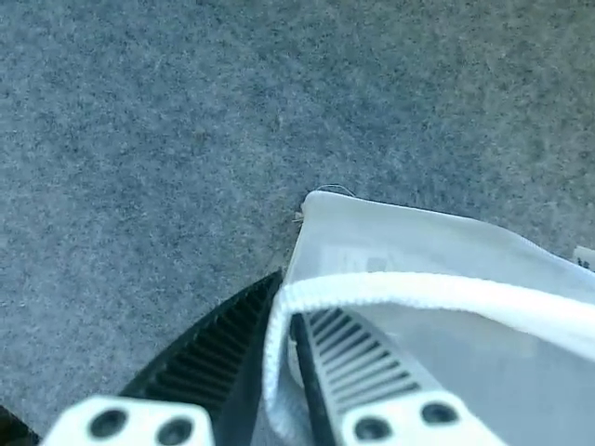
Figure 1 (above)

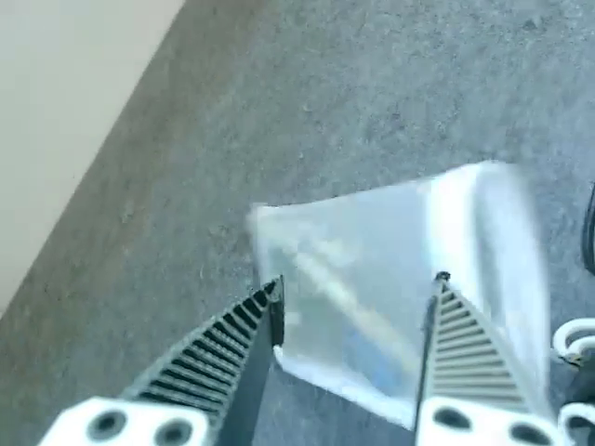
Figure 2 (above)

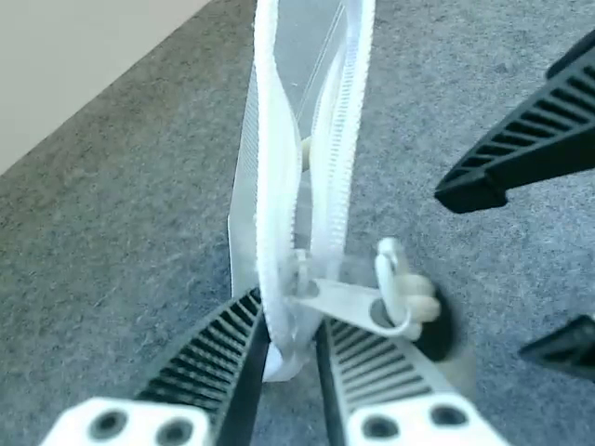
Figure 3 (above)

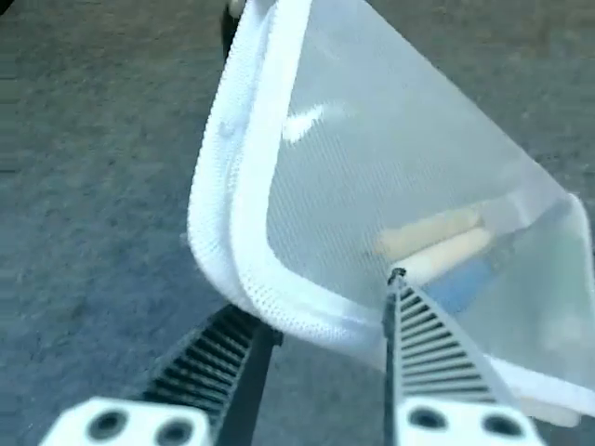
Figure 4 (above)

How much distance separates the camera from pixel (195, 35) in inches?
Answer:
roughly 16 in
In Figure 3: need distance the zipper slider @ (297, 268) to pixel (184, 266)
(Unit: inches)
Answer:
roughly 10 in
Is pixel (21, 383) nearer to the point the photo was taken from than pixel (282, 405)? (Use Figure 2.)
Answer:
no
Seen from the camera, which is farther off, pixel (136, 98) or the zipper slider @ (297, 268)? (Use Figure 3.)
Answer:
pixel (136, 98)
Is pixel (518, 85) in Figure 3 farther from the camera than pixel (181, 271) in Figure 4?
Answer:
yes
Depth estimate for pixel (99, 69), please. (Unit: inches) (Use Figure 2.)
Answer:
roughly 18 in
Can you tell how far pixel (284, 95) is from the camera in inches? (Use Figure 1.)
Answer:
roughly 11 in
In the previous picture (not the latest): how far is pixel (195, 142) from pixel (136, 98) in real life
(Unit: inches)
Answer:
roughly 4 in
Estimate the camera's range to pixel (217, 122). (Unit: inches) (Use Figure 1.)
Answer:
roughly 11 in
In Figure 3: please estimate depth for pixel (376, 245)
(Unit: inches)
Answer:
roughly 12 in
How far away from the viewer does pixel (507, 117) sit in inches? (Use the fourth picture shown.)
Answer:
roughly 12 in
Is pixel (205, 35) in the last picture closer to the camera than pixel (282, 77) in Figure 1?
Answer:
no
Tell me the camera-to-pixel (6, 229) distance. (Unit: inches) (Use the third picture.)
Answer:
roughly 15 in
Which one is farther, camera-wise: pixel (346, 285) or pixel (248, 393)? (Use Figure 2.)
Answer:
pixel (346, 285)
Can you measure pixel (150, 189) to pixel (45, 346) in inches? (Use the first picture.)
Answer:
roughly 5 in
